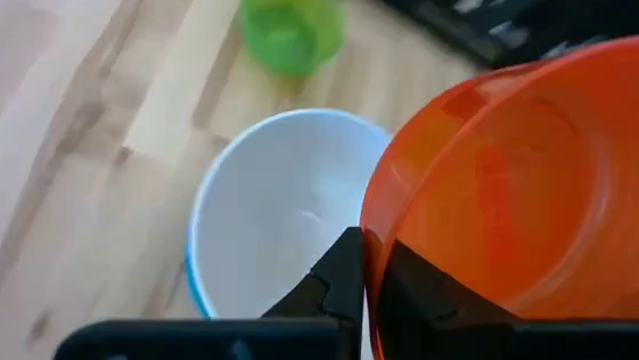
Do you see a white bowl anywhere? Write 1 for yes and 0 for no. 1
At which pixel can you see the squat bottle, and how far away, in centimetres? I can't spot any squat bottle.
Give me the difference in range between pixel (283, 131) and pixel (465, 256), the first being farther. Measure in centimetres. 8.6 centimeters farther.
